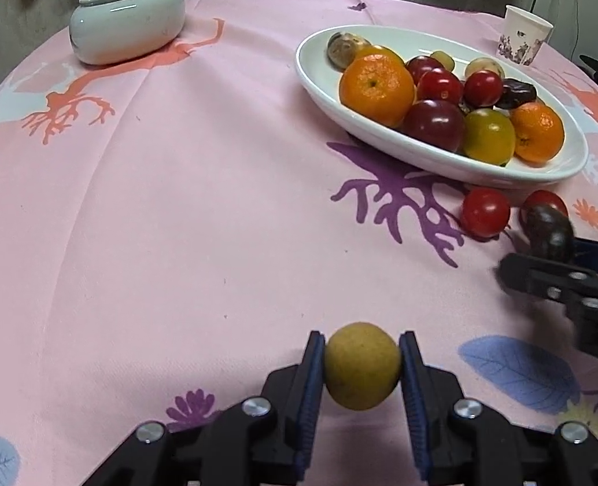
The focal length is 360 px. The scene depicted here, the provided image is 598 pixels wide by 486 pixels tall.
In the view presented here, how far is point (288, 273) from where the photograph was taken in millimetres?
165

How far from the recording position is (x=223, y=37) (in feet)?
1.115

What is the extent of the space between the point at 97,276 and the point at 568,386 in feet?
0.784

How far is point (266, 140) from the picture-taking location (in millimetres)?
222

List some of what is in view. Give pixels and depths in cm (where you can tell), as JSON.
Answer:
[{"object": "white oval plate", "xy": [562, 168]}, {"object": "small yellow-brown round fruit", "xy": [361, 374], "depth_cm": 10.0}, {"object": "pink patterned tablecloth", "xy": [140, 229], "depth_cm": 17.3}]

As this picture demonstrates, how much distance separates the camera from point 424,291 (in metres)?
0.163

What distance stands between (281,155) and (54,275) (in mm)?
148

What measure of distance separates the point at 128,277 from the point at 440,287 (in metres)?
0.152

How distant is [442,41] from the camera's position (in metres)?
0.328

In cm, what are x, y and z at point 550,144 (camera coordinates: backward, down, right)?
(-20.3, -7.4, 17.9)

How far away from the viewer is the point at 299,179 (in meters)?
0.203

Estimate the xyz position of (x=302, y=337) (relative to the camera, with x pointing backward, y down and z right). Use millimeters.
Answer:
(-146, 40, 1)

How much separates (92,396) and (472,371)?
16.5cm

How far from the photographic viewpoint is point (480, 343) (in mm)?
146

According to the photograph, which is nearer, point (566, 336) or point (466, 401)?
point (466, 401)

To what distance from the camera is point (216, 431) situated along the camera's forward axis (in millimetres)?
71

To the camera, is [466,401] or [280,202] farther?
[280,202]

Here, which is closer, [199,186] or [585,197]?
[199,186]
